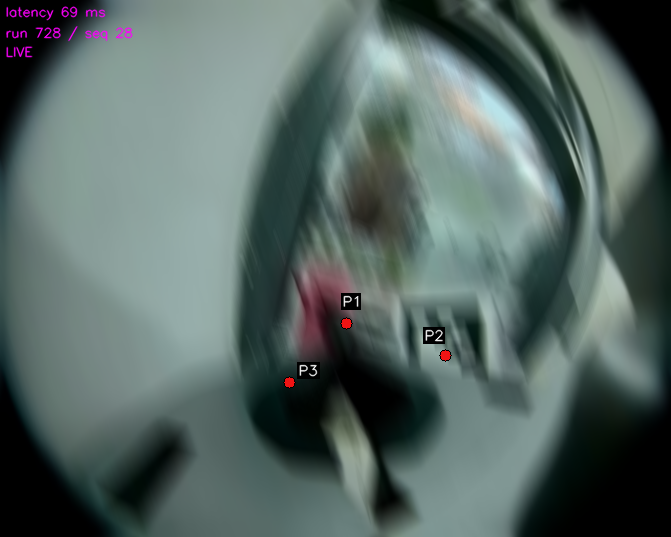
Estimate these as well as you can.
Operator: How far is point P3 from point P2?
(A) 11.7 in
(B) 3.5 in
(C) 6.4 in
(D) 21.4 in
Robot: B
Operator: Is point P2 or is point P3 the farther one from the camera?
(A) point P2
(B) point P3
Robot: A
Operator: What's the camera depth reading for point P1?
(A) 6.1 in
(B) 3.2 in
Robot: A
